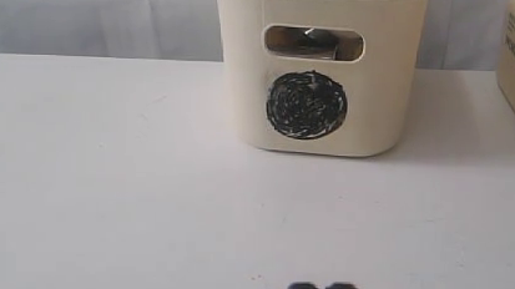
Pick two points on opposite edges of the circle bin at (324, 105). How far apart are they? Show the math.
Physical size ≈ 15.6 cm
Edge pixels: (222, 36), (416, 49)
Size in the image = √((416 − 222)² + (49 − 36)²) = 194 px
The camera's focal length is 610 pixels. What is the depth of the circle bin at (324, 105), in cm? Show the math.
Distance from the camera = focal length × physical size / size in the image = 610 × 15.6 / 194 = 49.1 cm
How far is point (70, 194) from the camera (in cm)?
47.4
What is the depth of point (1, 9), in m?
0.76
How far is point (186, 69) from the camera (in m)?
0.70
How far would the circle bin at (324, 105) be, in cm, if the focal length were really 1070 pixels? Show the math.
Distance from the camera = focal length × physical size / size in the image = 1070 × 15.6 / 194 = 86.0 cm
